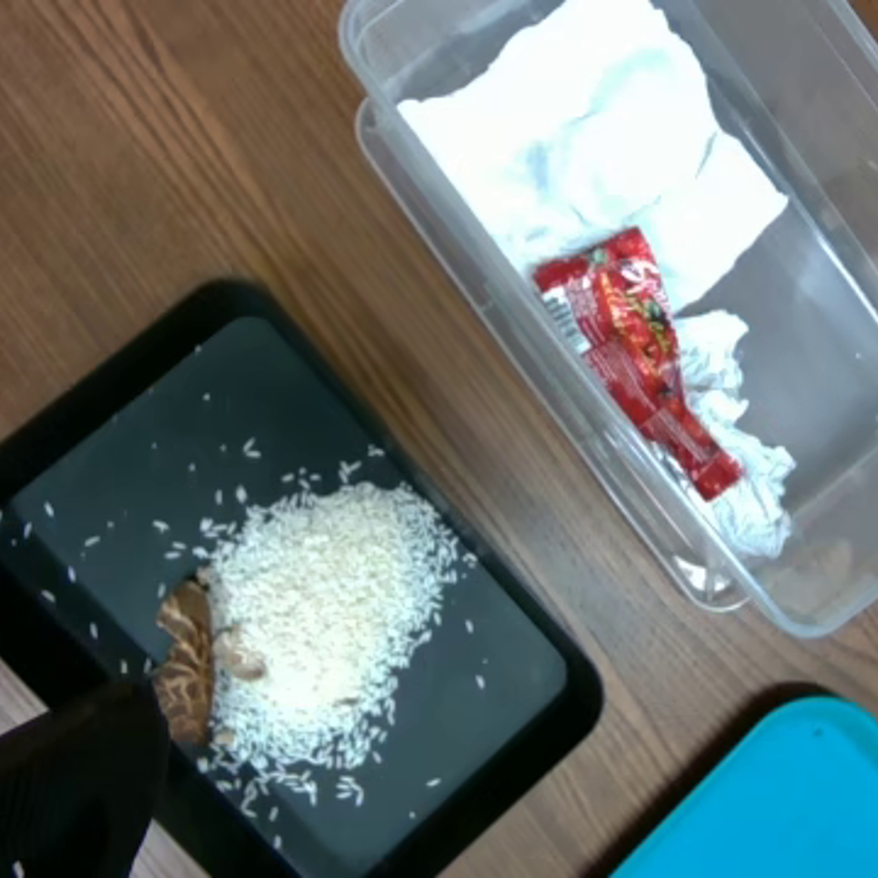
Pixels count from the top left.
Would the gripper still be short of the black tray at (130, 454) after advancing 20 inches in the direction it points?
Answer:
No.
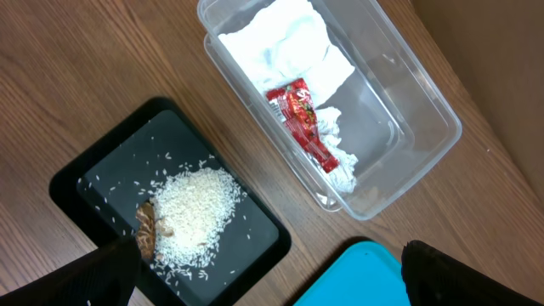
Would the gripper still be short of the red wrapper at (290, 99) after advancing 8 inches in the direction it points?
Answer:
Yes.
